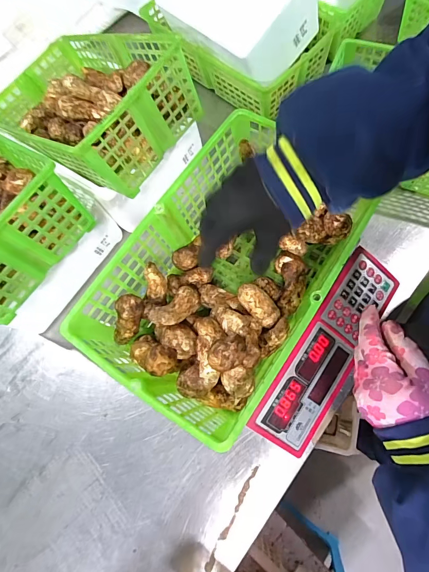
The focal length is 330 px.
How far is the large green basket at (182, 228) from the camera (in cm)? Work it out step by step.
Edges: (275, 124), (95, 365)
True span ≈ 36.1 cm
Span in pixels = sqrt((275 - 95)^2 + (365 - 124)^2) = 301 px
Depth = focal length * true span / span in pixels = 330 * 36.1 / 301 = 39.6 cm
